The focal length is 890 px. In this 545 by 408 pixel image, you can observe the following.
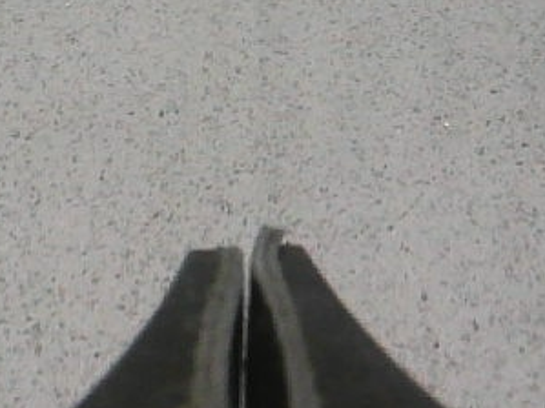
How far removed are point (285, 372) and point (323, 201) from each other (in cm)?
27.7

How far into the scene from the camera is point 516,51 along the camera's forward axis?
1.379 feet

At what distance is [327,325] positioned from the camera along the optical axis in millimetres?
97

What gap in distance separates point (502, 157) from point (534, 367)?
0.316ft

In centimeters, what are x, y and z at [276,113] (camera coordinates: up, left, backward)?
(4.0, -0.2, -39.7)

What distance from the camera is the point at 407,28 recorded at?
43.2cm

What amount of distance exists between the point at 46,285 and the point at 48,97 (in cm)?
10.4

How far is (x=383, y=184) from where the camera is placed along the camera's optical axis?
36.9 centimetres

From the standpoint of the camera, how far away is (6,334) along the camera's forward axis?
1.078 ft

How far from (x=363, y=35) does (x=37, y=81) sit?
0.158m

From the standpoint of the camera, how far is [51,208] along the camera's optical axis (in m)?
0.365

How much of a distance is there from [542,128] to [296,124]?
105 mm

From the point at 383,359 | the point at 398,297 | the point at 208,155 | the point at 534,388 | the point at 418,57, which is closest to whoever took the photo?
the point at 383,359

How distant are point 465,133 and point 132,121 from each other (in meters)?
0.146

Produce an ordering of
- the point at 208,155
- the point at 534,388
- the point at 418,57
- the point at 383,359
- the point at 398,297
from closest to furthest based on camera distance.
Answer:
1. the point at 383,359
2. the point at 534,388
3. the point at 398,297
4. the point at 208,155
5. the point at 418,57

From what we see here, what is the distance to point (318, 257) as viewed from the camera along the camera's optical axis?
347mm

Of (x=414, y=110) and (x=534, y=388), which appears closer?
(x=534, y=388)

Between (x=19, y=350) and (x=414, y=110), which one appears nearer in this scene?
(x=19, y=350)

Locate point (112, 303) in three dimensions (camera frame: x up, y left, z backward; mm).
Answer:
(-36, 59, -335)

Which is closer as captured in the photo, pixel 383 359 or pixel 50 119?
pixel 383 359

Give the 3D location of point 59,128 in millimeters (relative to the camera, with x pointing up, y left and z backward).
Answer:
(33, 95, -394)

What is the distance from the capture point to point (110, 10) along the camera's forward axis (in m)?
0.446

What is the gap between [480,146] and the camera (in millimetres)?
382
